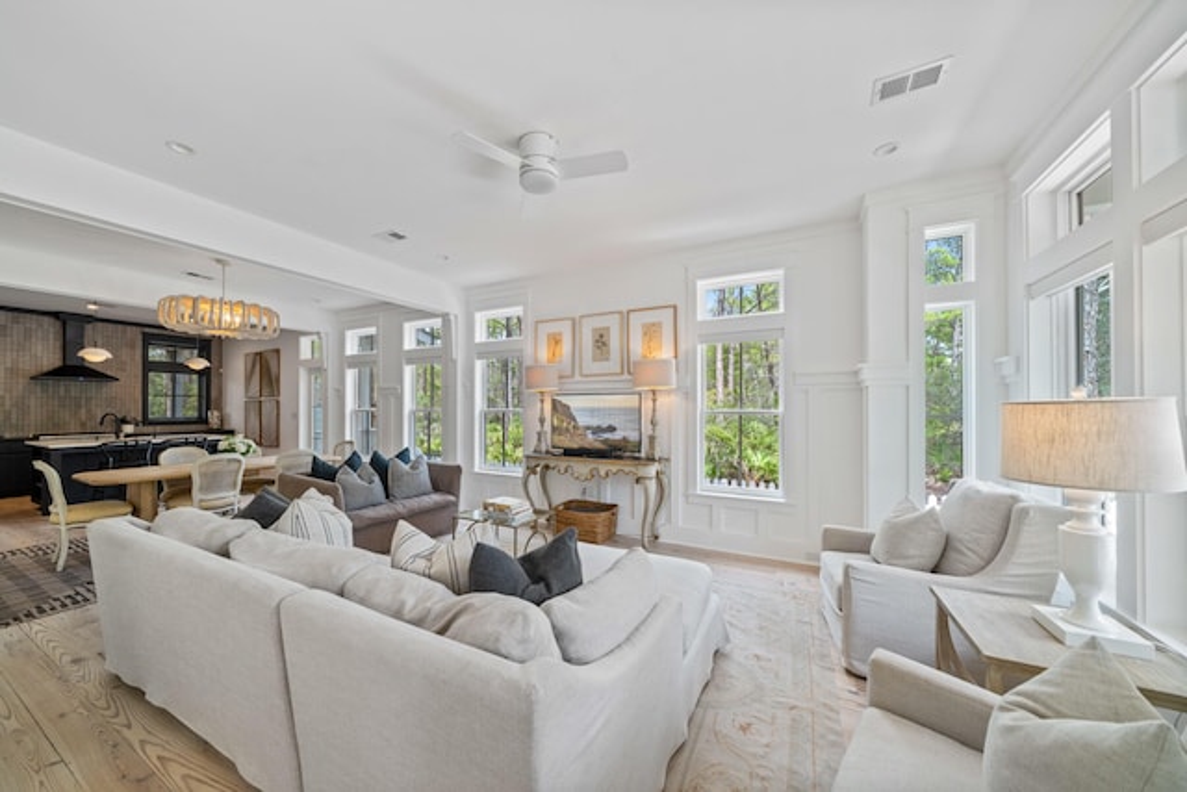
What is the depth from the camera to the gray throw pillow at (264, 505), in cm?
231.8
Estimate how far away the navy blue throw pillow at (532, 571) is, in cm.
151.0
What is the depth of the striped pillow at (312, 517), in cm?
215.6
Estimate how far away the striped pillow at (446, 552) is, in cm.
165.8
